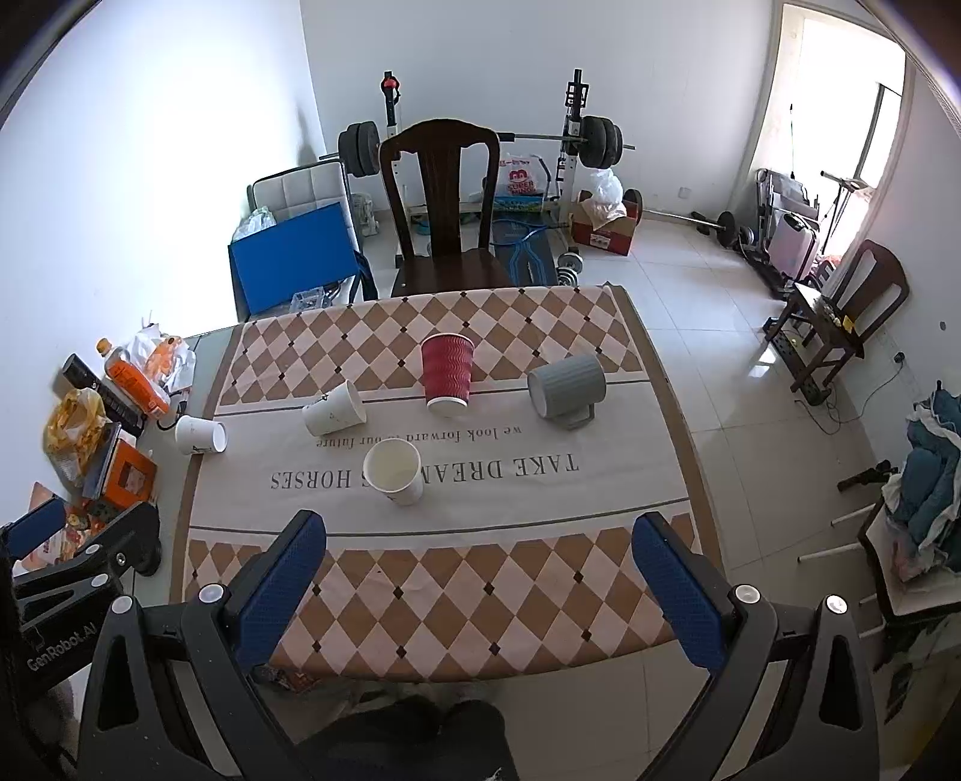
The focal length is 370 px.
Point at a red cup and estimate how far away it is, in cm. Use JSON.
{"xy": [445, 354], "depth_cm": 57.3}
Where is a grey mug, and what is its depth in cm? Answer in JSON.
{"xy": [565, 388], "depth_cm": 54.1}
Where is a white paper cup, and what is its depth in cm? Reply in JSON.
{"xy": [391, 465], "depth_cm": 48.6}
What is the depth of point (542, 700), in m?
0.859
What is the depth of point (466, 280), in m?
1.318
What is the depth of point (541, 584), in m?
0.458
